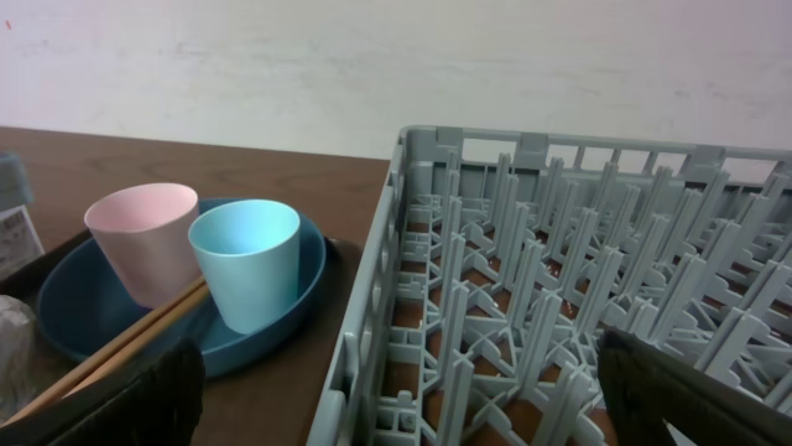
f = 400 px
Depth-wise, along the approach, the dark-blue plate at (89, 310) lies in front of the fingers by 0.18 m.
To grasp the dark-blue plate, the jaws have to slide left.
The approach depth from the fingertips to the pink cup at (128, 236) is about 0.17 m.
From the viewpoint of this photo, the light-blue cup at (245, 233) is 0.31 m away.
The lateral offset of the light-blue cup at (245, 233) from the gripper fingertips is 0.12 m to the left.
To be in line with the pink cup at (128, 236), the fingertips should slide 0.18 m to the left.
